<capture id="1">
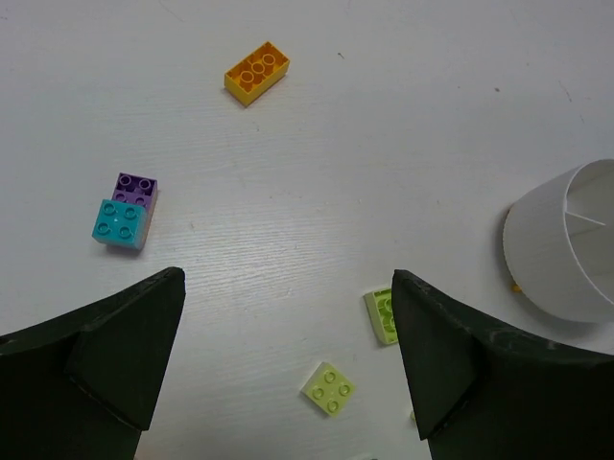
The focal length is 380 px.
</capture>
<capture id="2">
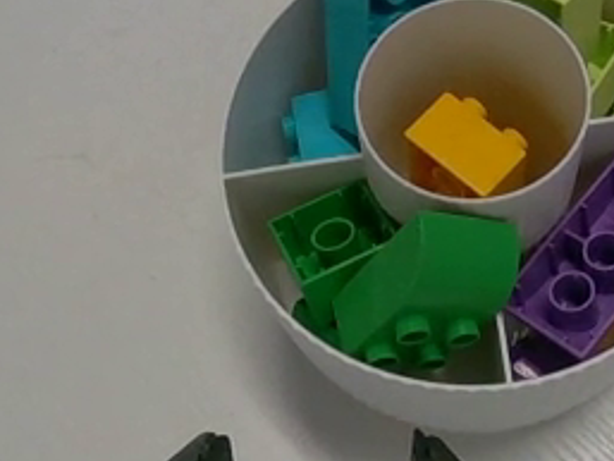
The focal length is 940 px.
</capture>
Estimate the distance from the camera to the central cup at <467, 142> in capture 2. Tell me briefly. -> Looks like 27.3cm.
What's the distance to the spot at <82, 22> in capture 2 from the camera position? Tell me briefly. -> Depth: 42.8cm.
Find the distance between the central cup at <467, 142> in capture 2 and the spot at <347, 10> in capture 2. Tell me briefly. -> About 5.4cm apart.
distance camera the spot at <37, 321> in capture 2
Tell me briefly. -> The camera is 37.6cm from the spot at <37, 321> in capture 2.
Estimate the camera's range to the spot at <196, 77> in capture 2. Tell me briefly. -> 40.8cm.
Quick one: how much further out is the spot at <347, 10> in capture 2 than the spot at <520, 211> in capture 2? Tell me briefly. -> by 4.4cm
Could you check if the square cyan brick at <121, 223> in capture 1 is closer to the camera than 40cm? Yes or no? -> yes
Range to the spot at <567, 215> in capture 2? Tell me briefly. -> Approximately 27.5cm.
